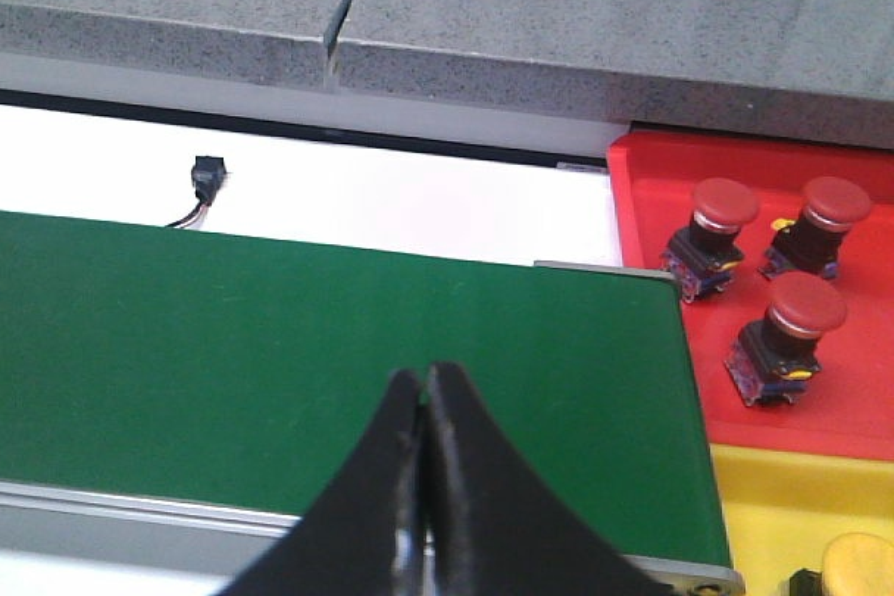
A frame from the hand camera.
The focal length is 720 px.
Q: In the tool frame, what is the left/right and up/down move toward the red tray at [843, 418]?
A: Move 23.2 cm to the right and 17.3 cm down.
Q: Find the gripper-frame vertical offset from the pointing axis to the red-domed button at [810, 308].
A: It's 9.6 cm down.
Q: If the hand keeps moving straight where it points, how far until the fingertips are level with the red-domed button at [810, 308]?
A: The red-domed button at [810, 308]: 23.2 cm.
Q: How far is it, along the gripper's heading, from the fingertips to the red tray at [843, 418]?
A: Around 24.9 cm to go.
